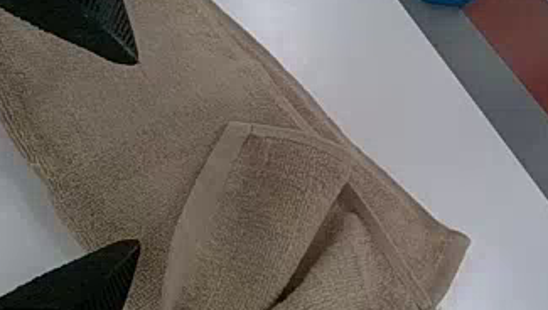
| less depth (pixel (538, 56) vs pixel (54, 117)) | pixel (54, 117) |
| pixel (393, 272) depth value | 9.8 inches |
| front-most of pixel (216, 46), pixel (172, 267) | pixel (172, 267) |
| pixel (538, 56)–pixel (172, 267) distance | 95.2 inches |
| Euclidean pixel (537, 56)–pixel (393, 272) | 90.4 inches |
